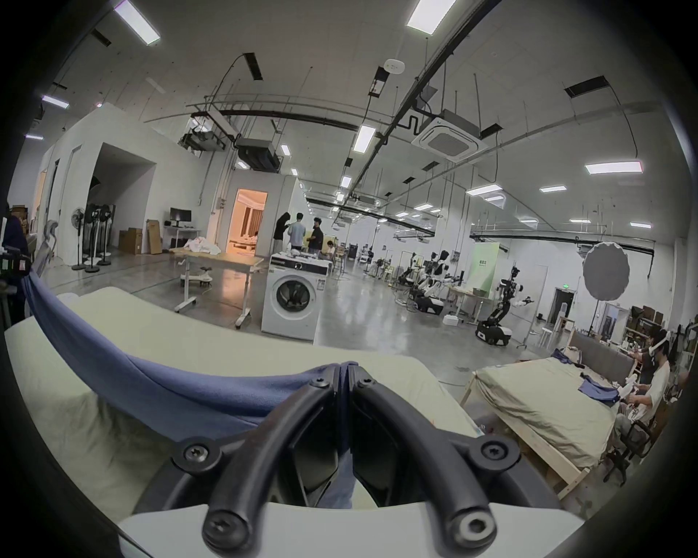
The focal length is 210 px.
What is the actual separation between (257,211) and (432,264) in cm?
605.9

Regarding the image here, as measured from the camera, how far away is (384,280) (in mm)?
7951

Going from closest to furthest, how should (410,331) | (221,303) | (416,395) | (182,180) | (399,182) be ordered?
(416,395) < (221,303) < (410,331) < (182,180) < (399,182)

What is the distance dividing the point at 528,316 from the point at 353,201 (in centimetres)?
726.1

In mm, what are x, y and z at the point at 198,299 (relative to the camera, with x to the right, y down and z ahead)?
(-2083, 271, 2368)

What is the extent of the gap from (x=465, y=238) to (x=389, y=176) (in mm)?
4378

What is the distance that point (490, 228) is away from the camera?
8.208m

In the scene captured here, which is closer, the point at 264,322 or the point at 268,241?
the point at 264,322

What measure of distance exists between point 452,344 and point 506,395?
2.111 meters

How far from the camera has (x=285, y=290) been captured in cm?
214.1

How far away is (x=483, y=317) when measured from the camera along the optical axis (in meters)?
4.446

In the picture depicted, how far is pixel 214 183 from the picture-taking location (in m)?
5.214

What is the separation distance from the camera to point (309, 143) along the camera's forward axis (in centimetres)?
737.7

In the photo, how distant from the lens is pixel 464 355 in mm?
2549

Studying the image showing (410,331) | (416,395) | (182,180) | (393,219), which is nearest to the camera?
(416,395)

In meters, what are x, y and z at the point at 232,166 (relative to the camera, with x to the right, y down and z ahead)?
(-3.991, -3.871, 5.691)

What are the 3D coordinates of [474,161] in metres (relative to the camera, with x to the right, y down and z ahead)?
(3.341, -3.148, 4.281)

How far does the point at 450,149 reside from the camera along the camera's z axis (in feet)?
9.528

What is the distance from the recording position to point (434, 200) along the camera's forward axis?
7.710m

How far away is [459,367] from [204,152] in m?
8.514

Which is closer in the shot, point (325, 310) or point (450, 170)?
point (325, 310)

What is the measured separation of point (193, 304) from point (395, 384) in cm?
258.9

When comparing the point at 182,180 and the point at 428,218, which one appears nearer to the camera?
the point at 182,180
